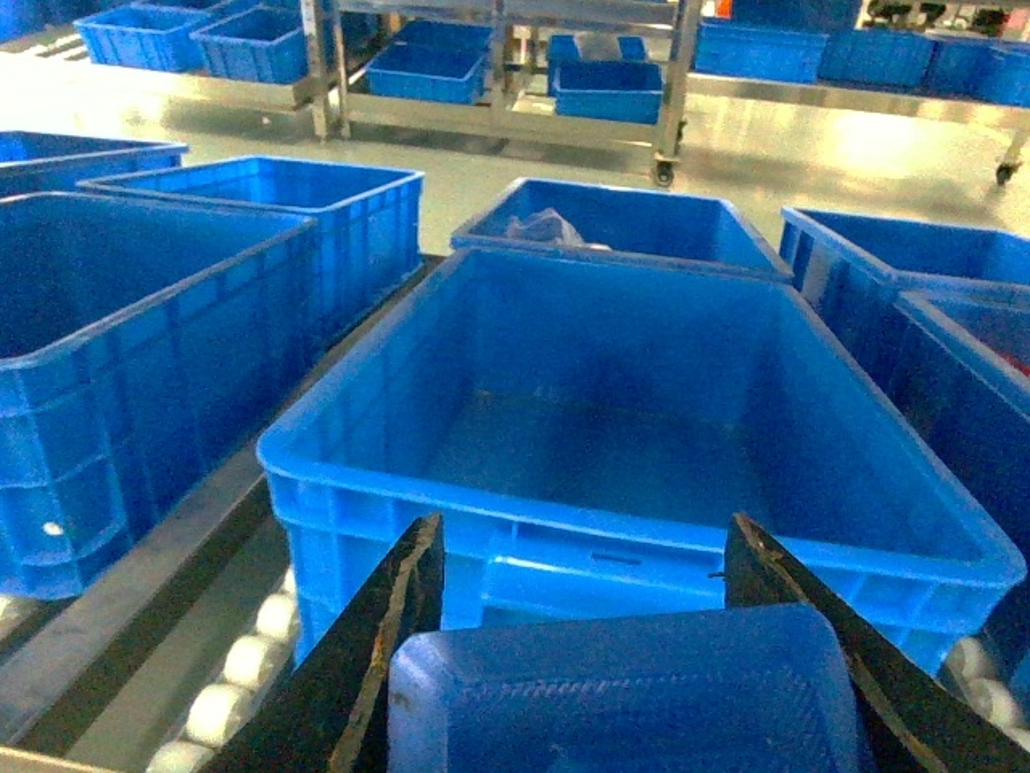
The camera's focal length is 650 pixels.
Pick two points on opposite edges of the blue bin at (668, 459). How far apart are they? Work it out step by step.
True size ≈ 32.6 cm
Edge pixels: (258, 452), (942, 464)
Size in pixels = √((942 − 258)² + (464 − 452)²) = 684 px
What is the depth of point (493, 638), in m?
0.07
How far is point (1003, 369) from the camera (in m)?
0.44
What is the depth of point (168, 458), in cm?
47.0
